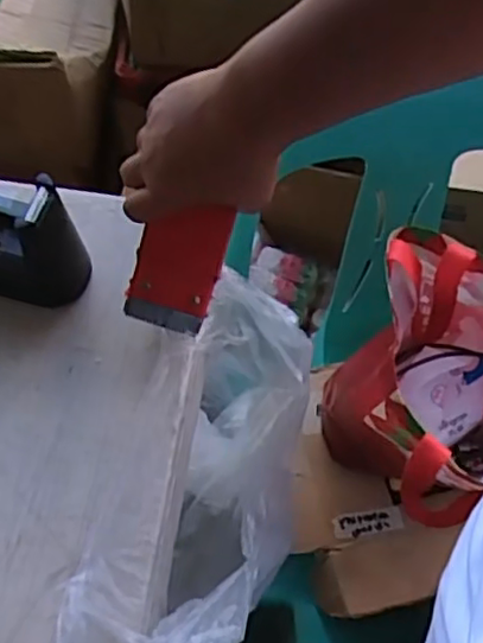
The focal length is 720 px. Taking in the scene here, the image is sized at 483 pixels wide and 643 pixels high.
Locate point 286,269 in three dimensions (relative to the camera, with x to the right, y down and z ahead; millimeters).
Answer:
(75, -84, 1200)

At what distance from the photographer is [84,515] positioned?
0.488 metres

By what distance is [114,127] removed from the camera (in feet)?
3.982

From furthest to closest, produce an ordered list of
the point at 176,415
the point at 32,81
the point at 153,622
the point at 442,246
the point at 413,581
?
the point at 32,81, the point at 413,581, the point at 442,246, the point at 176,415, the point at 153,622

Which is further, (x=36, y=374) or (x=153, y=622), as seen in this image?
(x=36, y=374)

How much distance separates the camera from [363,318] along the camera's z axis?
2.922ft

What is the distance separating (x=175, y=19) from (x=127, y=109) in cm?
15.9

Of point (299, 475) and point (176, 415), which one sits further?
point (299, 475)

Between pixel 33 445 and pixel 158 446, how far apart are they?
0.089m

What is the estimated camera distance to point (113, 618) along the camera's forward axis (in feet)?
1.486

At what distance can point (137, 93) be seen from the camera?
3.958 feet

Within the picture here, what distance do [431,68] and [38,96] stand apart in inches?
35.11

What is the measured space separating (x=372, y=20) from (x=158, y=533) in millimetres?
338

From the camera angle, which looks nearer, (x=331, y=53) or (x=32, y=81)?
(x=331, y=53)

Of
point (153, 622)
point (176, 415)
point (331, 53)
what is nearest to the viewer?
point (331, 53)

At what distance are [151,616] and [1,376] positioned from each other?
0.202 metres

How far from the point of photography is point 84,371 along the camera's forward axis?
0.532 m

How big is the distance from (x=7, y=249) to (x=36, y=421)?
12.7cm

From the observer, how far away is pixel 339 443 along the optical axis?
760 mm

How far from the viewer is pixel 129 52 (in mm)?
1190

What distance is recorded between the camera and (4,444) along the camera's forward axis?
1.679ft

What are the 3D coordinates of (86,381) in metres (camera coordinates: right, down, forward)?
(-0.114, 0.044, 0.530)

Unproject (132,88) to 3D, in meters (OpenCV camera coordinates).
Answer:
(-0.178, -0.380, 1.203)
